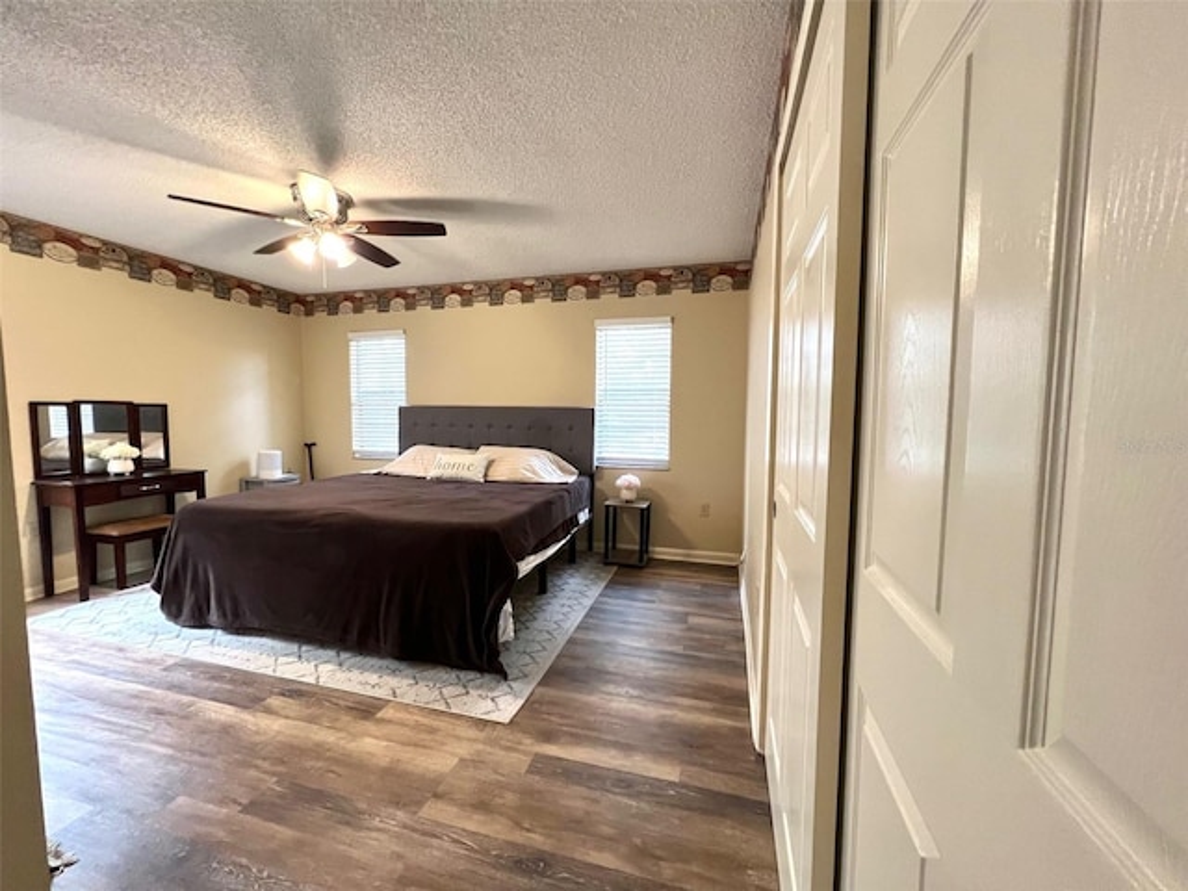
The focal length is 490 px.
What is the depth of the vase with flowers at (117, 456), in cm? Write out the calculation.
Edge pixels: (99, 454), (140, 454)
Real size ≈ 29.5 cm
Size in pixels = 140 - 99 = 41 px
Depth = focal length * real size / size in pixels = 490 * 29.5 / 41 = 352.6 cm
